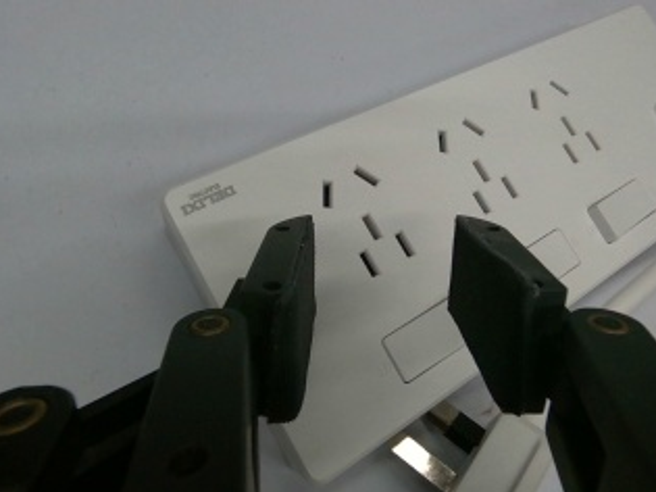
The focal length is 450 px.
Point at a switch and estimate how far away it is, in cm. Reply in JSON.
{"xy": [625, 207], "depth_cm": 15.8}
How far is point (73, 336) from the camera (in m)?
0.127
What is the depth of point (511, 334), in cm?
8.0
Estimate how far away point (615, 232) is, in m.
0.154
